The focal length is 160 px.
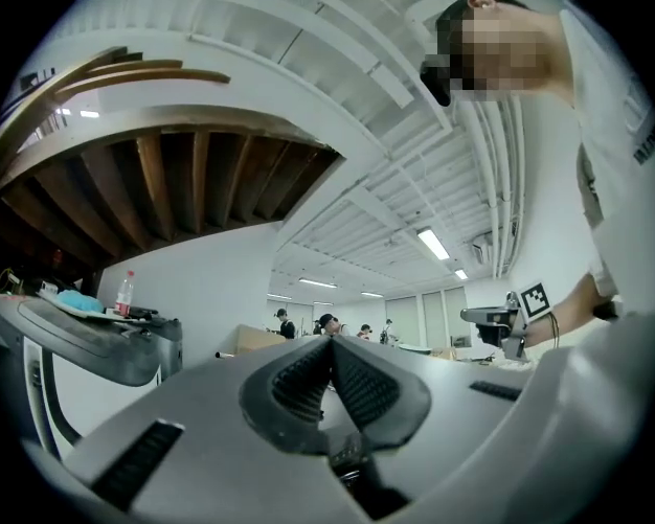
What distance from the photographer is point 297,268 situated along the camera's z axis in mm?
3966

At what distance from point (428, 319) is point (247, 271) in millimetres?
5644

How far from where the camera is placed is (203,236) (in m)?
1.394

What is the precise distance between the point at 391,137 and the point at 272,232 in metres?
1.705

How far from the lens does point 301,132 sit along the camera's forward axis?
2.745 feet

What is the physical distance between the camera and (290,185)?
137.6 centimetres

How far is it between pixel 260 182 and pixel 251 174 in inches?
4.01

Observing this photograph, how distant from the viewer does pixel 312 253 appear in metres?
3.194

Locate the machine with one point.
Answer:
[86, 343]

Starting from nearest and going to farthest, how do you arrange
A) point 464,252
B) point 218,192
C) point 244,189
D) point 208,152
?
point 208,152, point 218,192, point 244,189, point 464,252

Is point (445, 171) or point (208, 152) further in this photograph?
point (445, 171)

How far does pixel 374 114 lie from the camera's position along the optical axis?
0.909 meters

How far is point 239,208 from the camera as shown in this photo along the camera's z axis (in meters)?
1.450

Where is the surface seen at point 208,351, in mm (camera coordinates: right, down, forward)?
(-1161, 885, 1215)

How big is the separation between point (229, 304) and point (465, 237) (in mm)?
3844

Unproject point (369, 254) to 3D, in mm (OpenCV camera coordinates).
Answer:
(890, -153, 3244)

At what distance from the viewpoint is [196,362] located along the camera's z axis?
1.098 metres

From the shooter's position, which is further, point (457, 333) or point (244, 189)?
point (457, 333)
